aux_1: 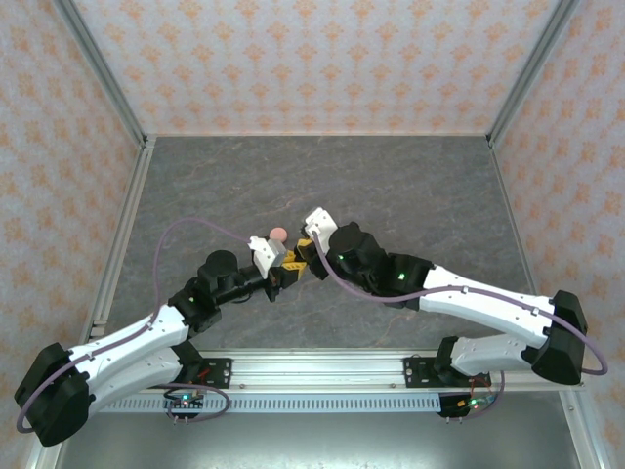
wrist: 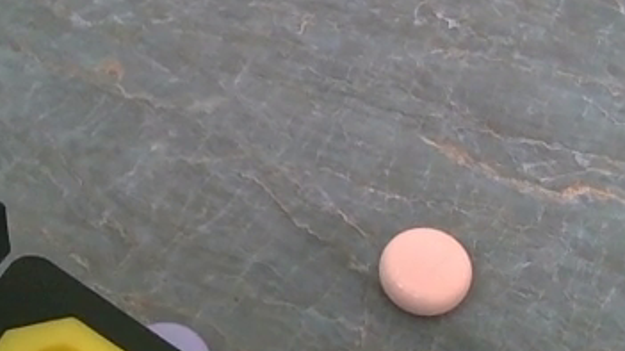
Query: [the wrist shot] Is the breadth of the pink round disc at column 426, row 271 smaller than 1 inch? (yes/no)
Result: No
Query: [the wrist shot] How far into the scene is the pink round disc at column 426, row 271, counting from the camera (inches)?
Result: 14.4 inches
